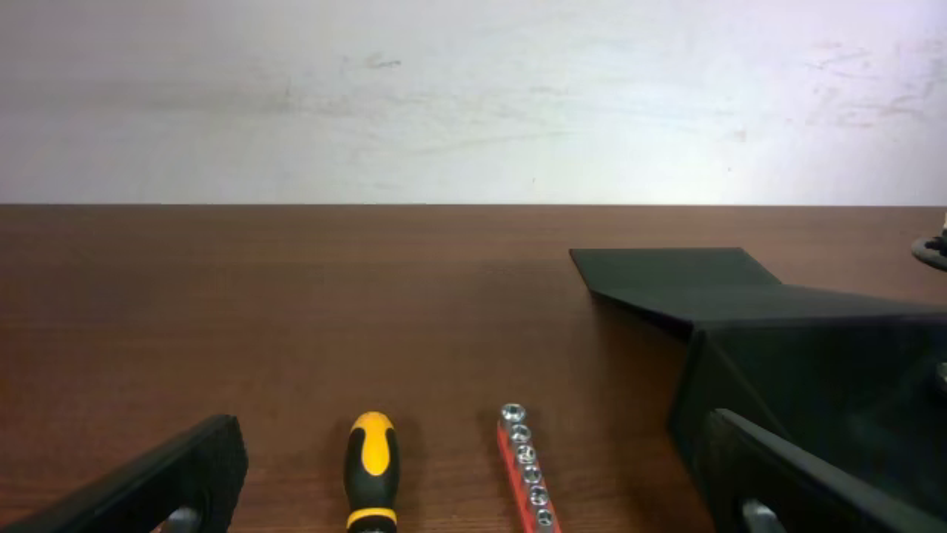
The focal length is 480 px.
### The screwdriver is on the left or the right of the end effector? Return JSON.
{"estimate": "left"}

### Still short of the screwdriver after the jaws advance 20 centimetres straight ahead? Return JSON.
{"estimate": false}

